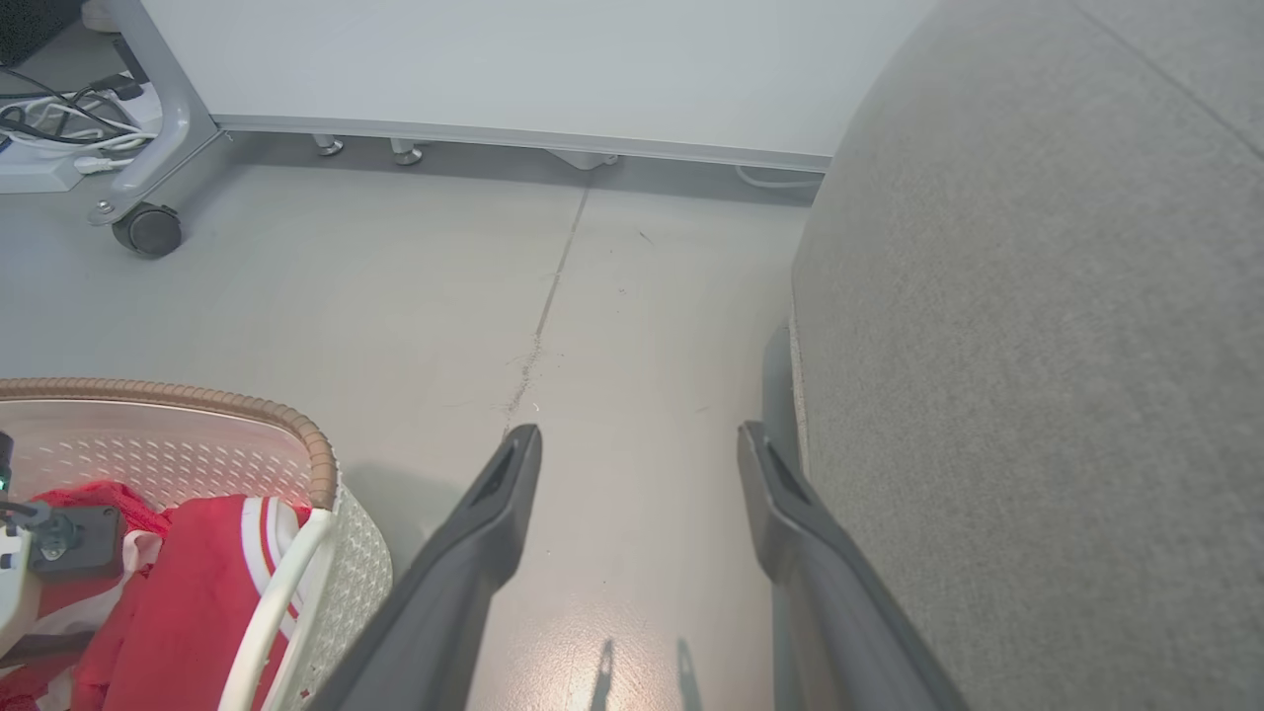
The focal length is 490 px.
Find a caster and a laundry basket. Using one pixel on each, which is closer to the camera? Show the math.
Caster: pixel (146, 230), depth ≈ 52.9 cm
Laundry basket: pixel (191, 442), depth ≈ 29.1 cm
Compare the depths: 29.1 < 52.9
Closer to the camera: laundry basket
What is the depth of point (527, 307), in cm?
52.7
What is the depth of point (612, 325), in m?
0.52
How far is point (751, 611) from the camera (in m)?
0.35
